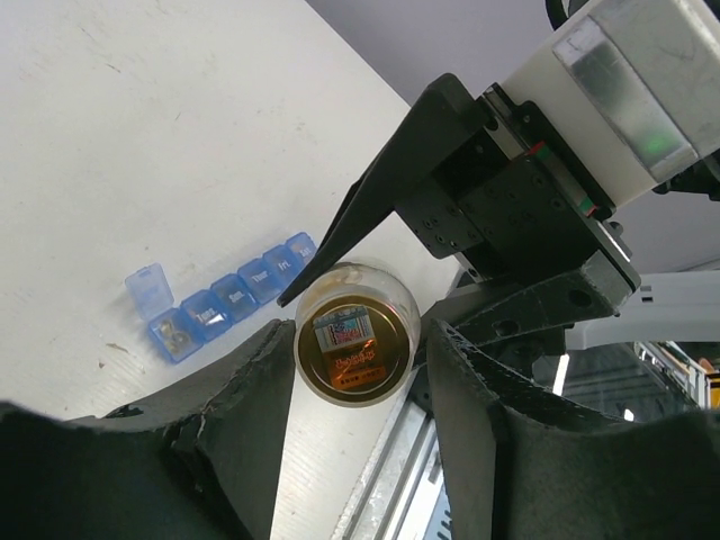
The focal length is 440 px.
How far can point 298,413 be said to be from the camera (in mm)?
390

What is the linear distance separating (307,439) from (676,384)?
69.7 centimetres

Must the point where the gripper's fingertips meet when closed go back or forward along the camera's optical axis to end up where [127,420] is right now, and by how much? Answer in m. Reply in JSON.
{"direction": "back", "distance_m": 0.087}

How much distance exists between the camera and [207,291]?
0.36 meters

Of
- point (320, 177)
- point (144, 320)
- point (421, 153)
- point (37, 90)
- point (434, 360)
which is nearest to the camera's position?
point (434, 360)

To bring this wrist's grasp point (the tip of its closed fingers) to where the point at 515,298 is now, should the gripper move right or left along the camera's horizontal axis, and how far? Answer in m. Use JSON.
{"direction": "right", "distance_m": 0.059}

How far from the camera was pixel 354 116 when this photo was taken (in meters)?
0.56

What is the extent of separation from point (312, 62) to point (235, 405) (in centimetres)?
55.2

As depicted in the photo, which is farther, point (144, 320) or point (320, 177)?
point (320, 177)

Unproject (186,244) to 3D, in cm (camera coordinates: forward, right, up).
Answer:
(38.8, -15.4, 2.6)

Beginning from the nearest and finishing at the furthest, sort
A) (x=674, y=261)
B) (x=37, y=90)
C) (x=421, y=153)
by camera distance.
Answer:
(x=421, y=153)
(x=37, y=90)
(x=674, y=261)

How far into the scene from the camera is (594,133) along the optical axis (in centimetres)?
13.9

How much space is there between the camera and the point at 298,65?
535mm

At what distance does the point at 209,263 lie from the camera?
39.4 cm

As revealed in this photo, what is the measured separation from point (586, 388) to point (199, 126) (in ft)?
1.98

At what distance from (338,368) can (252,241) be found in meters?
0.30

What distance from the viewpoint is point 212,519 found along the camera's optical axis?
7.3cm

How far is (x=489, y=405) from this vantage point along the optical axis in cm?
7.6

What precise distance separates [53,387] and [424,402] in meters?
0.33

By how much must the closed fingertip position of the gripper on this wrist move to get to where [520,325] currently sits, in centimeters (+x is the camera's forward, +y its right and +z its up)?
(2.3, 6.3, -0.2)

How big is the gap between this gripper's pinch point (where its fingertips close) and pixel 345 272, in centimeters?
2.6

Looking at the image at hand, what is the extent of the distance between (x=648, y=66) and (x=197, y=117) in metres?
0.42

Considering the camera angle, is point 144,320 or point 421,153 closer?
point 421,153

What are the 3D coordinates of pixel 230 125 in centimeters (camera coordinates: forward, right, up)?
(45.5, -13.5, 15.4)

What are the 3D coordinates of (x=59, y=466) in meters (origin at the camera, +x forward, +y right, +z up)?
(0.040, -0.028, -0.018)

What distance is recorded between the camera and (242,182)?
1.442 feet
